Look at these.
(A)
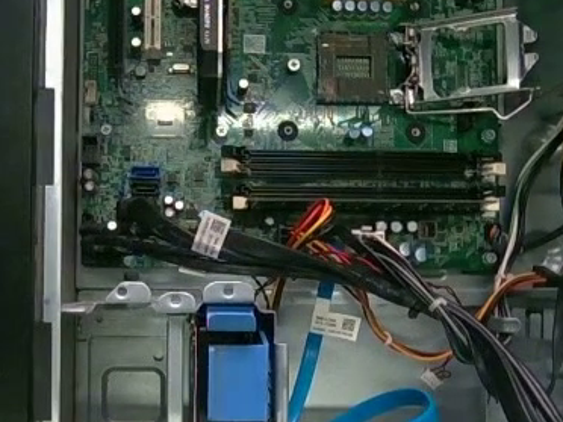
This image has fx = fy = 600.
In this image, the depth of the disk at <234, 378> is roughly 20 centimetres.
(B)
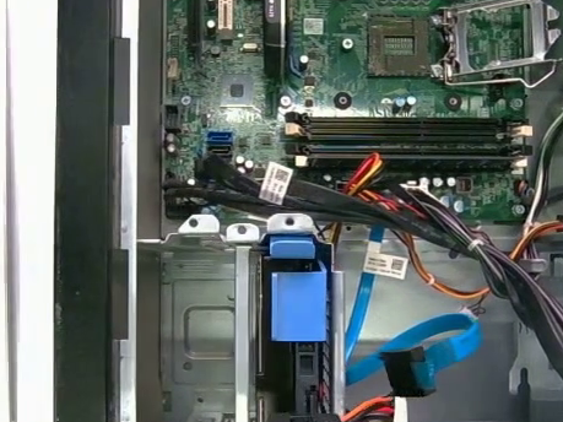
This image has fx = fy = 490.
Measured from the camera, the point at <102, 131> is 17 centimetres away.
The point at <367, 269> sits 29 centimetres from the camera.
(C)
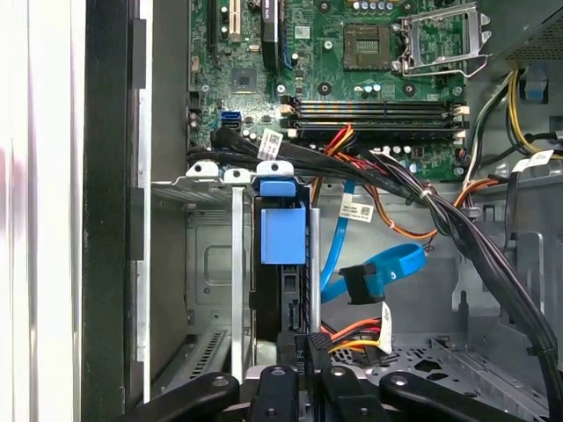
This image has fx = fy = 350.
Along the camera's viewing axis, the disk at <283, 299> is 17 centimetres out.
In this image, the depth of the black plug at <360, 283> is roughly 20 centimetres.
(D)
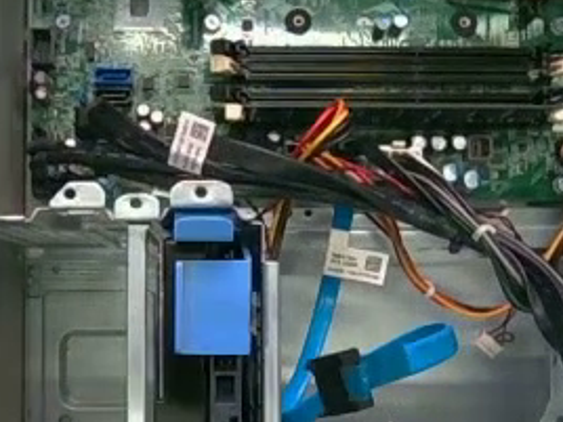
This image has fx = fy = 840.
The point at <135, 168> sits 31 centimetres from the camera.
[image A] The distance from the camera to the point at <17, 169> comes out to 18 centimetres.
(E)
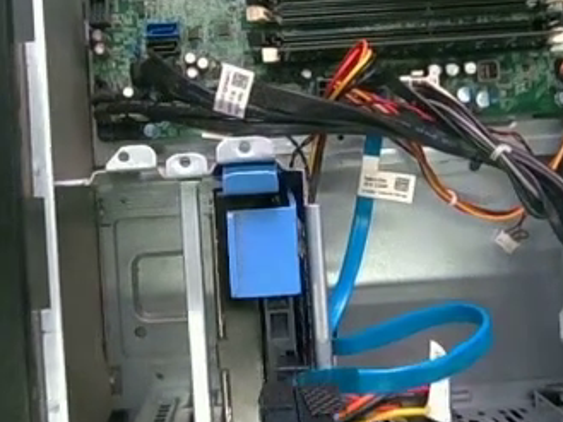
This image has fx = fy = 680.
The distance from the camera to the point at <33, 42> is 19 centimetres.
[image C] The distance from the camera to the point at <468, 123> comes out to 29 centimetres.
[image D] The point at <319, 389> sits 27 centimetres from the camera.
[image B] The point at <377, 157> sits 27 centimetres from the camera.
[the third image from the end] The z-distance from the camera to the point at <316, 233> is 17 centimetres.
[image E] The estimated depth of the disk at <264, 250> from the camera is 21 centimetres.
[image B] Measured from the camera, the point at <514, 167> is 32 centimetres away.
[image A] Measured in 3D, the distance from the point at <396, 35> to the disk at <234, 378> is 25 centimetres.
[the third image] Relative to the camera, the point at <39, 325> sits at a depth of 32 centimetres.
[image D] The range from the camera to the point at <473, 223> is 31 centimetres.
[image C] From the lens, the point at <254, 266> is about 17 centimetres away.
